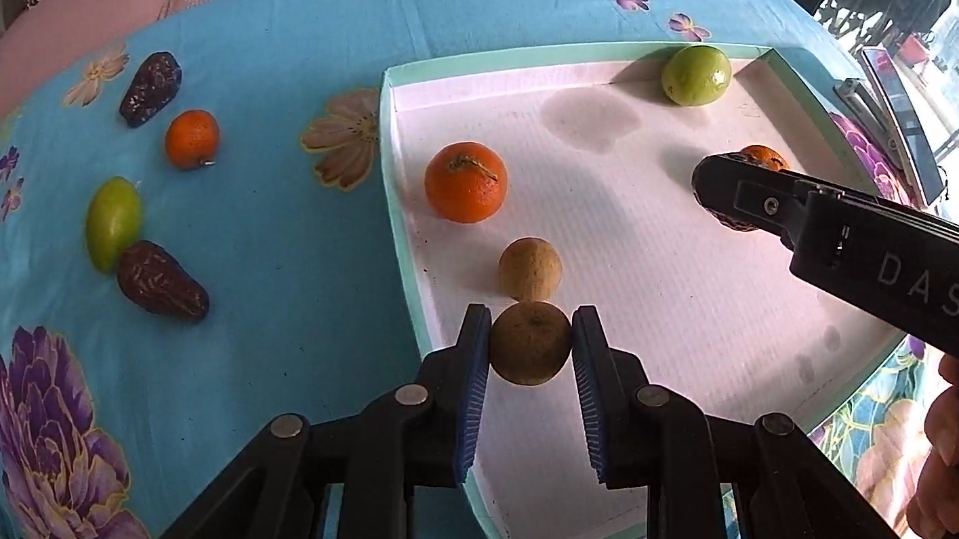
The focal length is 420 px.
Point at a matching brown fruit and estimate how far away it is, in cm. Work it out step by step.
Pixel: (530, 269)
Endpoints: (497, 269), (562, 269)
Size in the image = 562 - 497 = 65 px
Real size ≈ 2.5 cm
Depth = focal length * real size / size in the image = 420 * 2.5 / 65 = 16.2 cm
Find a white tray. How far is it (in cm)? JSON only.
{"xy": [587, 49], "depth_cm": 23.1}
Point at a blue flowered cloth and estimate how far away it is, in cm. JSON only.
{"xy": [262, 55], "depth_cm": 23.5}
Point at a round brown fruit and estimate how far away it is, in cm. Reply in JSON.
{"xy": [530, 351], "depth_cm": 11.0}
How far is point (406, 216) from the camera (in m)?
0.182
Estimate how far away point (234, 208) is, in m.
0.177
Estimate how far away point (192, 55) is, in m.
0.227
